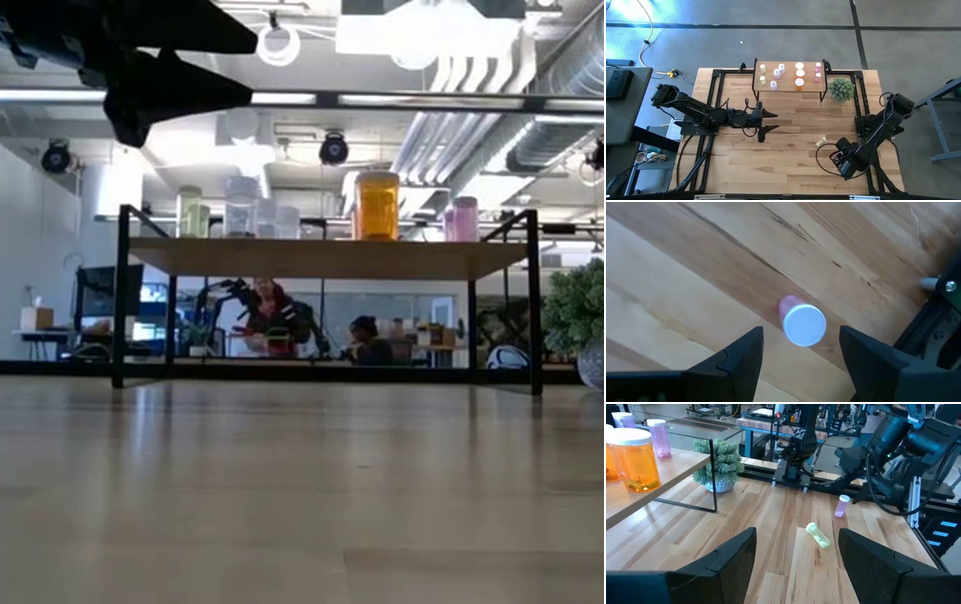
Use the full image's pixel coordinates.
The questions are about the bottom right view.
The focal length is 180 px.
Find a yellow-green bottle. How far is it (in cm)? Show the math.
Pixel: (818, 536)
Opposite edges: (808, 523), (828, 547)
Apparent size = sqrt((828 - 808)**2 + (547 - 523)**2) = 31 px
True size ~ 6.8 cm
Depth = focal length * true size / apparent size = 180 * 6.8 / 31 = 39.5 cm
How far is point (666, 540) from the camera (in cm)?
35.5
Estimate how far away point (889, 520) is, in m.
0.521
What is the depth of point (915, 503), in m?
0.524
